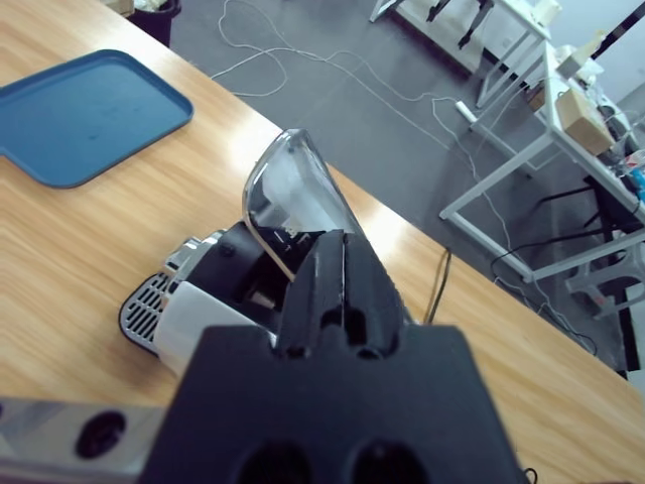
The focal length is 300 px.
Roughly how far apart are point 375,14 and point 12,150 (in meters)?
3.306

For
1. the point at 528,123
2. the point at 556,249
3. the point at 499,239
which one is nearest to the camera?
the point at 499,239

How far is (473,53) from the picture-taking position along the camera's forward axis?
10.651 feet

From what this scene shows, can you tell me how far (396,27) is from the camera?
113.85 inches

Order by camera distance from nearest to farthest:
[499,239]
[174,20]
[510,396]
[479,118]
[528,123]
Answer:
1. [510,396]
2. [174,20]
3. [499,239]
4. [479,118]
5. [528,123]

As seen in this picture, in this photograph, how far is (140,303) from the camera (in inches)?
12.01

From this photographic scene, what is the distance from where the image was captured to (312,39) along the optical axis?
215.8cm

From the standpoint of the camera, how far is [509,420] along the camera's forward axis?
18.24 inches

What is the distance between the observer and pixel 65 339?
284 millimetres

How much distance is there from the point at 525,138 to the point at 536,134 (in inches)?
12.63

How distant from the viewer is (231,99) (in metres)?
0.511

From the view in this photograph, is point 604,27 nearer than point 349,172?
No

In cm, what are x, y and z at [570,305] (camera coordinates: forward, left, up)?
(204.0, -164.8, -33.3)

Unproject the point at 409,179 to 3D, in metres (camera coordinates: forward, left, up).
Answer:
(1.894, -0.497, 0.484)

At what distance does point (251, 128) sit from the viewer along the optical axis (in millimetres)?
503

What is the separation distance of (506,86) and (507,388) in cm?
378.6

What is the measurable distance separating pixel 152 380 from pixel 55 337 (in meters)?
0.099

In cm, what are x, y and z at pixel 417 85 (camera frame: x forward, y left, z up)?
(253.2, -73.4, 145.2)

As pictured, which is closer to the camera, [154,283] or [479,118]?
[154,283]

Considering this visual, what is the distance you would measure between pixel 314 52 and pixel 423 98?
971 mm

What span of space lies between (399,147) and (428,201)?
43.0 centimetres

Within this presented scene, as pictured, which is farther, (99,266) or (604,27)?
(604,27)

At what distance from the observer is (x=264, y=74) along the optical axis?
1.762 meters
